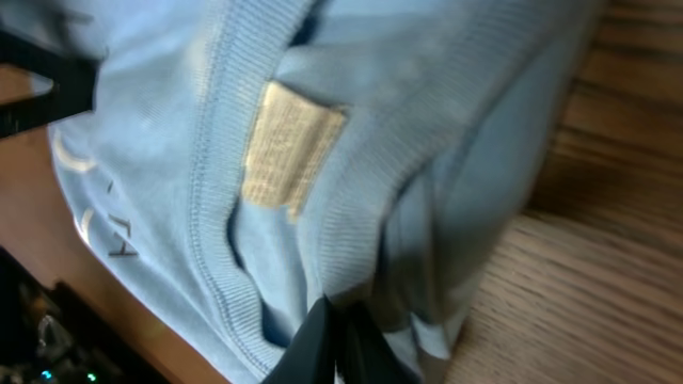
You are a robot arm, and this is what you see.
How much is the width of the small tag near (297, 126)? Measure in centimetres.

2.3 cm

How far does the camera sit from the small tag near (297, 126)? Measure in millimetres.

103 mm

